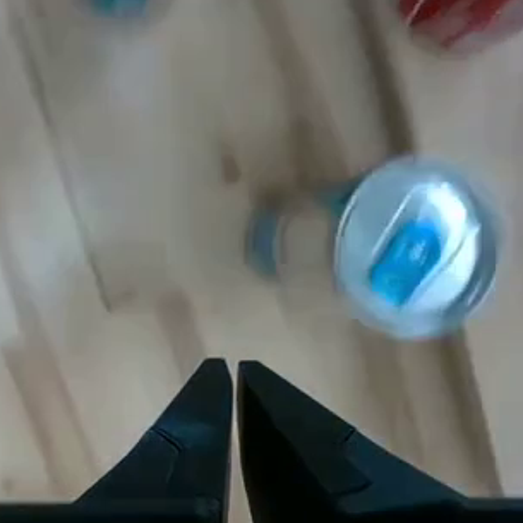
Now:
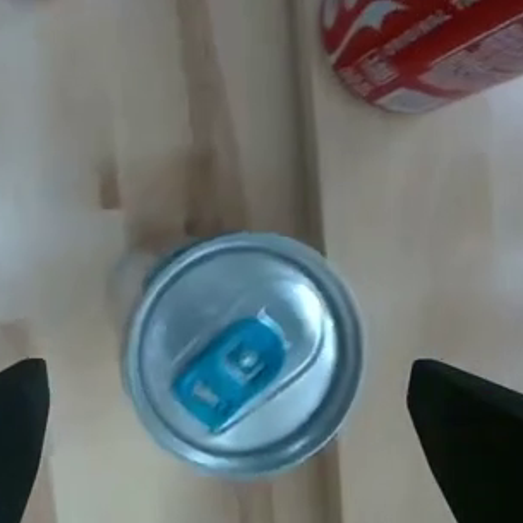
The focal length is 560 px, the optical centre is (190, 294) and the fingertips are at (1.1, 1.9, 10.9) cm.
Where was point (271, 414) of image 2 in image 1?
[443, 283]
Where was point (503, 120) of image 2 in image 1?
out of view
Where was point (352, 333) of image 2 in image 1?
[488, 215]
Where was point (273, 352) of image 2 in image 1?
[433, 241]
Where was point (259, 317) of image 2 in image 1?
[418, 220]
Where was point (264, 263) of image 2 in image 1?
[417, 180]
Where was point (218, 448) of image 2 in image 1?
[411, 315]
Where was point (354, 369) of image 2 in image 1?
[495, 240]
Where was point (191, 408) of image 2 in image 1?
[386, 291]
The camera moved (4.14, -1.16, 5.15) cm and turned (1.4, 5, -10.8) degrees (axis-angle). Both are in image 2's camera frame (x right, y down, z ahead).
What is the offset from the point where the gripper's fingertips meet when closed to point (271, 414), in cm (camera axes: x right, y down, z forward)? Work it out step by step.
Match in image 1: (443, 283)
Lens distortion: small
Without the rotation = (443, 283) rotated by (-1.4, -5, 10.8) degrees = (383, 338)
Shift in x = 383 - 271 = 112 px
Pixels from centre = 383 - 190 = 193 px
Depth = (focal length * move right - pixels from centre * move ahead) / shift = (560 * 4.14 - 193 * 5.15) / 112 = (2318.4 - 993.95) / 112 = 1324.45 / 112 = 11.8 cm
Right of the camera = (x - centre x) * depth / focal length = (271 - 190) * 11.8 / 560 = 1.7 cm
Down from the camera = (y - centre y) * depth / focal length = (414 - 294) * 11.8 / 560 = 2.5 cm
From the fingertips = (right, down, depth) - fingertips = (1.7, 2.5, 11.8) - (1.1, 1.9, 10.9) = (0.6, 0.6, 0.9) cm
Between the fingers? maybe
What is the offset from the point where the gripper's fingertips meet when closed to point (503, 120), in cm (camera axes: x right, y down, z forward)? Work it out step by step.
Match in image 1: out of view, so can't triangulate
Depth by eye: about 21.7 cm
Right of the camera: about 12.3 cm
Down from the camera: about -6.8 cm
From the fingertips = (right, down, depth) - fingertips = (12.3, -6.8, 21.7) - (1.1, 1.9, 10.9) = (11.2, -8.7, 10.8) cm
Between the fingers? no
